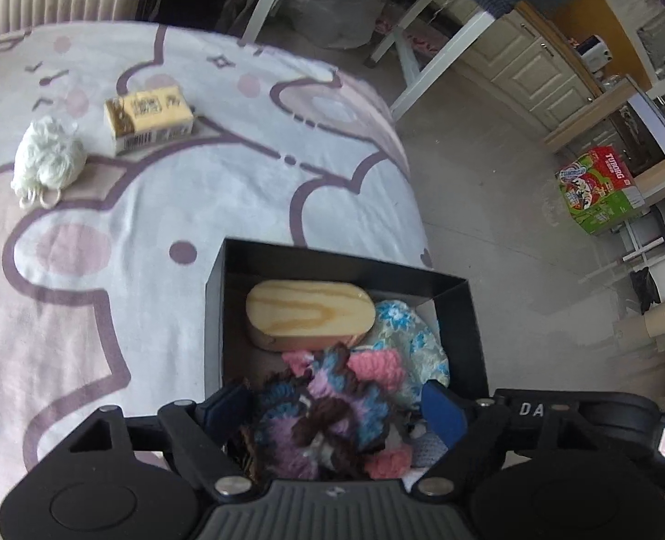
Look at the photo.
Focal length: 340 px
(1) Relative to the camera, is the black box near (x=216, y=302) farther off than the wooden oval case near (x=310, y=318)?
[A] Yes
[B] No
Solution: B
(2) Relative to the camera, is the yellow tissue pack near (x=149, y=118) farther off than the green Tuborg carton near (x=600, y=191)?
[A] Yes
[B] No
Solution: B
(3) Relative to the camera, is the point at (x=166, y=33) farther off than the point at (x=547, y=172)?
[A] No
[B] Yes
Solution: A
(4) Relative to the camera, is the point at (x=515, y=173) farther off than the point at (x=542, y=158)?
[A] No
[B] Yes
Solution: A
(5) Relative to the camera, is the blue-flowered pouch near (x=409, y=338) farther off than the point at (x=365, y=195)?
[A] No
[B] Yes
Solution: A
(6) please estimate depth for the point at (x=425, y=302)
[A] 0.623m
[B] 0.313m
Solution: B
(7) What's the depth to the point at (x=380, y=258)?
[A] 0.331m
[B] 0.669m
[C] 0.164m
[D] 1.351m
Solution: A
